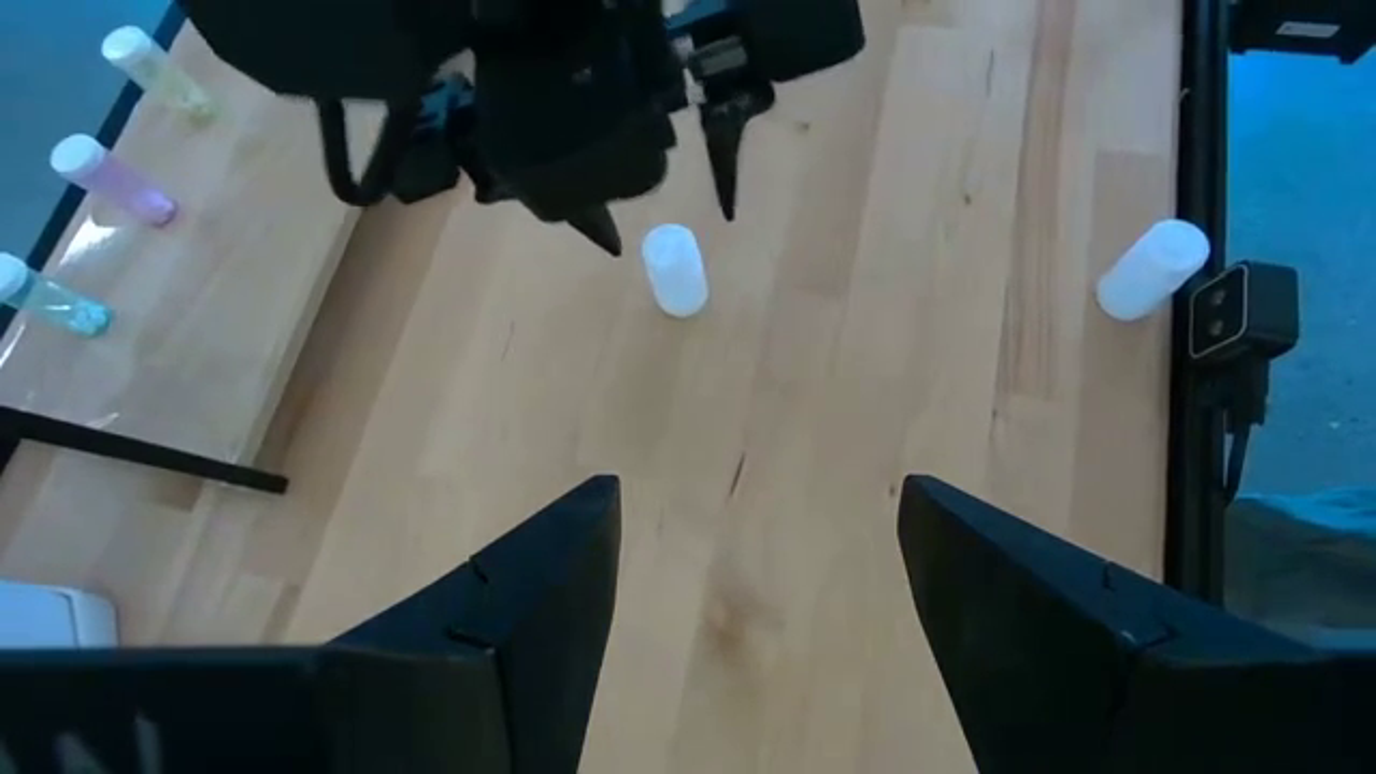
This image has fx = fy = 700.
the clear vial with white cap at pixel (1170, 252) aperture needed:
30 millimetres.
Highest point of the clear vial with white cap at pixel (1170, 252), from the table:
62 millimetres.
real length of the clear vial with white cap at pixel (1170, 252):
64 millimetres.
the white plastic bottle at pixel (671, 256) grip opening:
32 millimetres.
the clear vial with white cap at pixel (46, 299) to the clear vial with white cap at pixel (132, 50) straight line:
163 millimetres.
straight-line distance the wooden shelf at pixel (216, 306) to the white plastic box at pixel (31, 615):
195 millimetres.
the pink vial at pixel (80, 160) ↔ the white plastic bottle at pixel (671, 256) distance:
352 millimetres.
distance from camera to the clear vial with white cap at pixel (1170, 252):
362 millimetres.
